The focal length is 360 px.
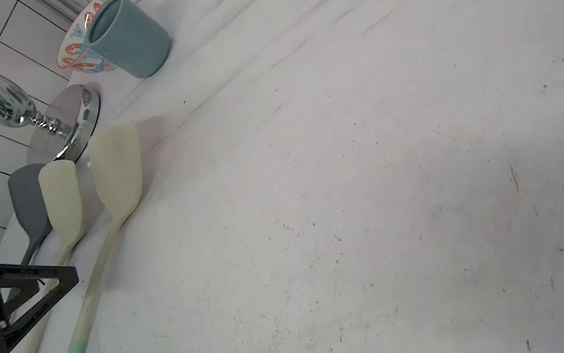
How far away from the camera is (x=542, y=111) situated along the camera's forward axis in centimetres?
19.8

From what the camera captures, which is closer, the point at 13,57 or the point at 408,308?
the point at 408,308

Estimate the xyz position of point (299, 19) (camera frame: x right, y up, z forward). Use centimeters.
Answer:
(2.1, 15.2, 37.3)

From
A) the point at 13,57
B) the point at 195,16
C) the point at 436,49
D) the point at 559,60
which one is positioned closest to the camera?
the point at 559,60

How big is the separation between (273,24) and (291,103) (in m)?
0.111

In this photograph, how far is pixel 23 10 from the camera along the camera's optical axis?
72.0 centimetres

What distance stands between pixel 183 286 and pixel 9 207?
520mm

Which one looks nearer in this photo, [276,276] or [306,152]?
[276,276]

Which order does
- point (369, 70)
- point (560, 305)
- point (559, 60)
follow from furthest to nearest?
point (369, 70) > point (559, 60) > point (560, 305)

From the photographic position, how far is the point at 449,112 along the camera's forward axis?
23.6 centimetres

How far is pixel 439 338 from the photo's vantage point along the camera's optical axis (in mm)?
193

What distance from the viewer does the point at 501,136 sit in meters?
0.209

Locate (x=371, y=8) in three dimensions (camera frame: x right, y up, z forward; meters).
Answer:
(0.082, 0.142, 0.316)

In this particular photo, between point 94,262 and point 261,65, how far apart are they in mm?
278

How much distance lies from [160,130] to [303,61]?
20.4cm

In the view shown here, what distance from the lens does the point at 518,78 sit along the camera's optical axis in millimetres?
214

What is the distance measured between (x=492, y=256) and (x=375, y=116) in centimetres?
12.9

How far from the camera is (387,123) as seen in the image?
264mm

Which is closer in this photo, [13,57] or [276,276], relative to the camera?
[276,276]

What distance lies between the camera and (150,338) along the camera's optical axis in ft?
1.115

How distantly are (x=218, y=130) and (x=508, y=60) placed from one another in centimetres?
27.4

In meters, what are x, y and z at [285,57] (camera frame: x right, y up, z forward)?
(0.006, 0.111, 0.364)

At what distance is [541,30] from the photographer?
0.215 metres
